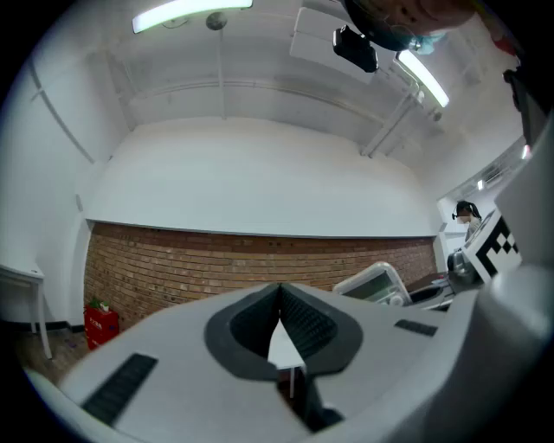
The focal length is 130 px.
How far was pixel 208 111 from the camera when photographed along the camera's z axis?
1.348m

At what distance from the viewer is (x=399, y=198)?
1.571 metres

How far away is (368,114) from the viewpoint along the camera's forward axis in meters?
1.369

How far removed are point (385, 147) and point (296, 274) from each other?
269.1cm

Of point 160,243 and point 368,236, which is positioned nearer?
point 160,243

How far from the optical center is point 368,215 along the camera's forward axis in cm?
129.2

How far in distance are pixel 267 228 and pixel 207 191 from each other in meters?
0.615

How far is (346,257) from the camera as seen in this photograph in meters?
1.204

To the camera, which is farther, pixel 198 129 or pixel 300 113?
pixel 300 113

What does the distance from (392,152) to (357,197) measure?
1.786 meters

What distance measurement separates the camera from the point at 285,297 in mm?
96

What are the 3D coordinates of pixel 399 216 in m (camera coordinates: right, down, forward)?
(1.677, -0.055, 1.423)

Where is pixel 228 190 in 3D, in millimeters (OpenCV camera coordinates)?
(-433, -260, 1076)

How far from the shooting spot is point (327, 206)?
1.211 meters

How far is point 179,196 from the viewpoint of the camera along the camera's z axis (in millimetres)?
972

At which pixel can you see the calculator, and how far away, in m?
[376, 286], 0.135 m

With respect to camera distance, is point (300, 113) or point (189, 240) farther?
point (300, 113)

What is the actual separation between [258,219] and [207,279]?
646 mm
